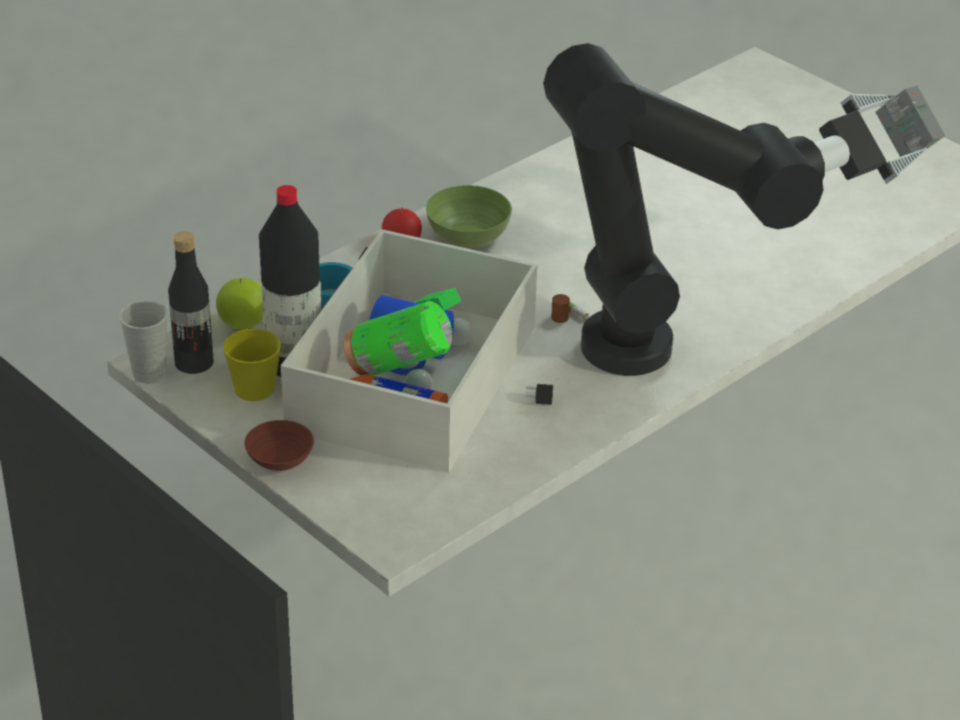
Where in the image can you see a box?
[909, 122]

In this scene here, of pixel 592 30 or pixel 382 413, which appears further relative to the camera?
pixel 592 30

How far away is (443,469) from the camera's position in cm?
289.5

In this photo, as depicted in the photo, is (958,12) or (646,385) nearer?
(646,385)

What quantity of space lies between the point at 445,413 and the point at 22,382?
1.998ft

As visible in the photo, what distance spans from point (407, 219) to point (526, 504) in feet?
2.14

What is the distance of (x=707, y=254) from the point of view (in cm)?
335.2

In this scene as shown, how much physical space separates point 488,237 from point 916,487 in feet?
4.13

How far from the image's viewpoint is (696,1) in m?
5.76

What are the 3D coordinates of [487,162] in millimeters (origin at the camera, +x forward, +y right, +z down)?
(5047, 19, -496)

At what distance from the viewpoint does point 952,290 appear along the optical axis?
182.86 inches

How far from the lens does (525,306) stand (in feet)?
10.16

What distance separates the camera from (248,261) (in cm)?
467.9

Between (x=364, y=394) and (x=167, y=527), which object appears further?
(x=364, y=394)

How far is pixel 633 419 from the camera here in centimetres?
300.0

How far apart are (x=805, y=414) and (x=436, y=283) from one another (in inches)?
52.79

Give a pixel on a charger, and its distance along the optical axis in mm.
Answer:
(540, 393), 3006 mm

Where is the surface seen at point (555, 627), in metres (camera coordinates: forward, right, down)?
(3.749, 0.141, 0.499)

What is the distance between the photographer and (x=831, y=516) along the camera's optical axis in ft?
13.16
